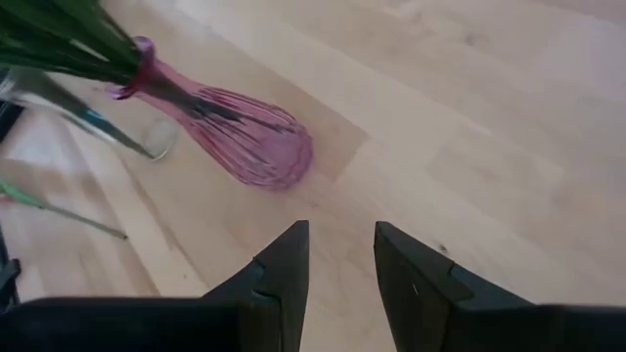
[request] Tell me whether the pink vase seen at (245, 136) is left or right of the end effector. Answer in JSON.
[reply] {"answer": "left"}
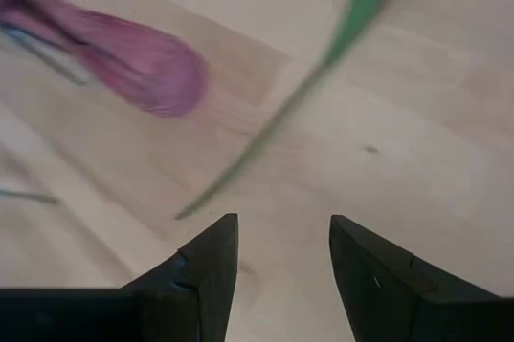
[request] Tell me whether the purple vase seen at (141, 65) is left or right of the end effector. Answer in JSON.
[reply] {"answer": "left"}
